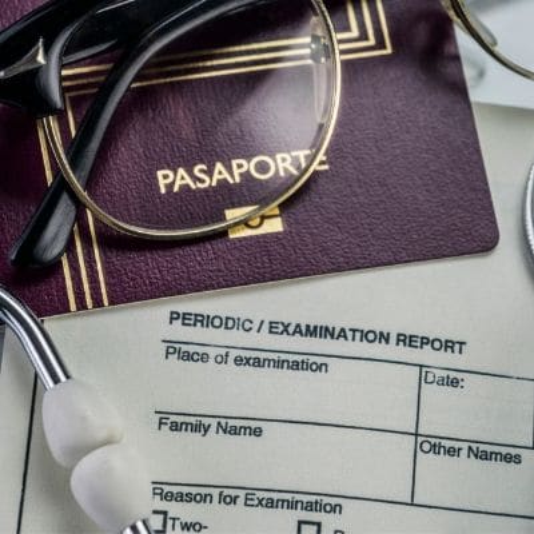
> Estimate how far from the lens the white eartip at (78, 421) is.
approx. 277 millimetres
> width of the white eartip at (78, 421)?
approx. 12 millimetres
